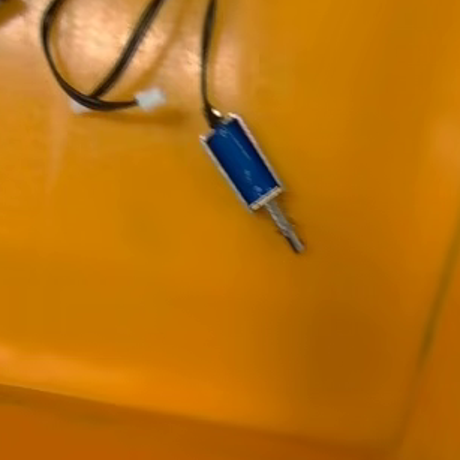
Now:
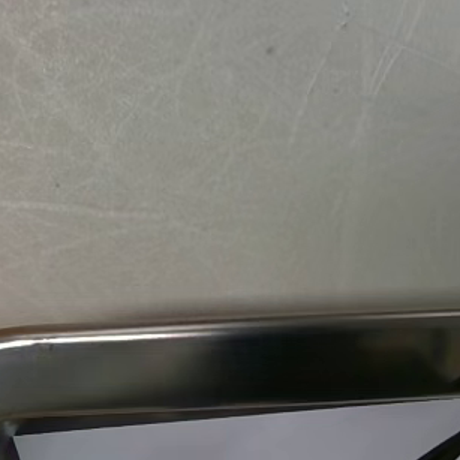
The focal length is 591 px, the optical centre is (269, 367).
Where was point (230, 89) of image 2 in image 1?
out of view
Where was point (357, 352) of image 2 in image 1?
out of view
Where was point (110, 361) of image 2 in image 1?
out of view
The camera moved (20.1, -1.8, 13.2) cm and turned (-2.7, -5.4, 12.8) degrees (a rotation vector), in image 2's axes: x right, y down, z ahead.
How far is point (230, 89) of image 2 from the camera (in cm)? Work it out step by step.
Match in image 1: out of view, so can't triangulate
Estimated depth ≈ 9.4 cm
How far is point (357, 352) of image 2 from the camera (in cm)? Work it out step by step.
Match in image 1: out of view, so can't triangulate
Estimated depth ≈ 7.8 cm
